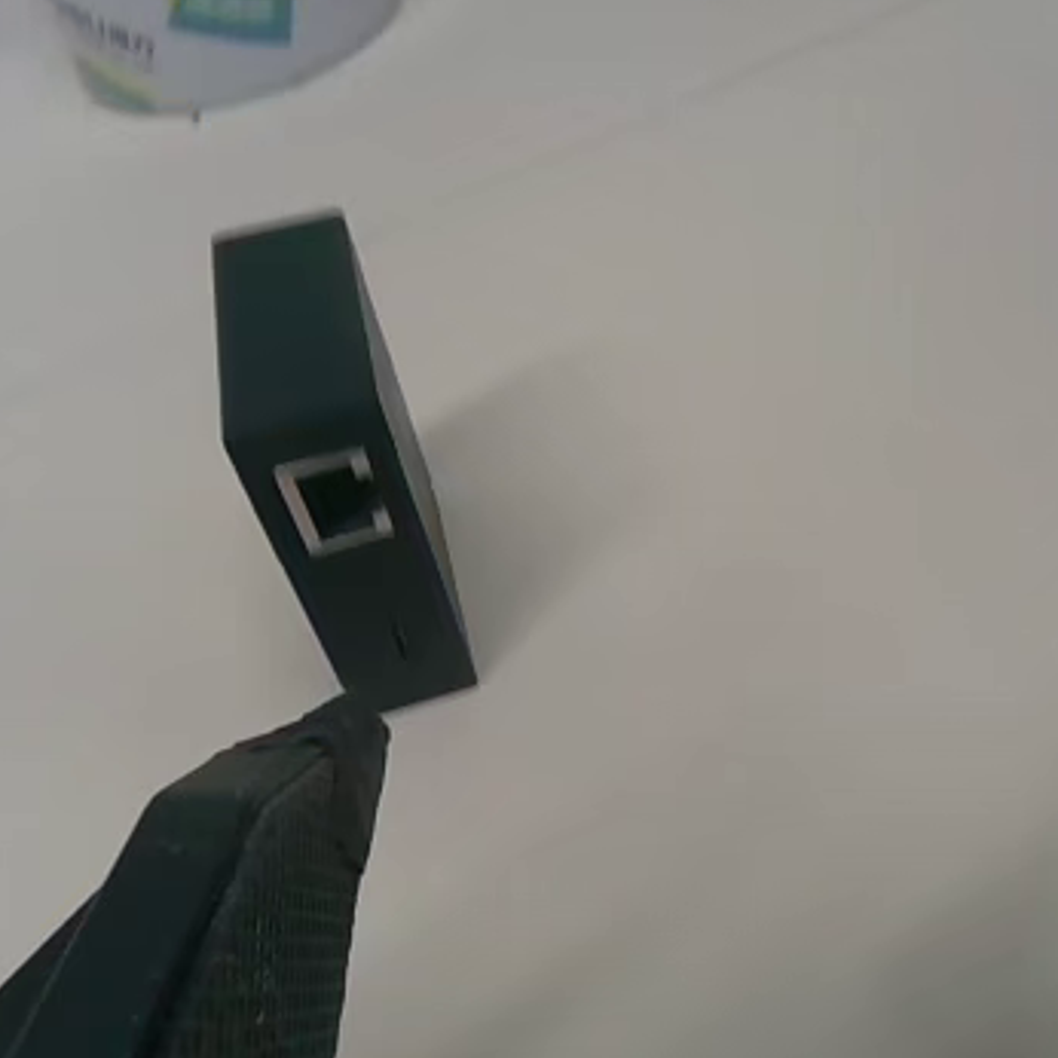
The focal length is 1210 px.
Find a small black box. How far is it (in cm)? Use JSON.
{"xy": [325, 451], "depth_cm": 14.3}
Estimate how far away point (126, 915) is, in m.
0.067
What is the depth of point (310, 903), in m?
0.082
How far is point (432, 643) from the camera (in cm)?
16.6
